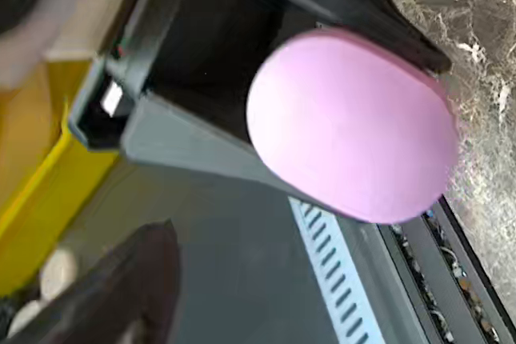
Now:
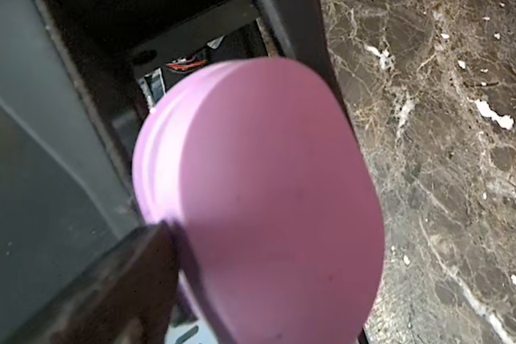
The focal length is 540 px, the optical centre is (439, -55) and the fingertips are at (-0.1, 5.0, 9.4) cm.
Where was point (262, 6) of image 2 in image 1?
[303, 6]
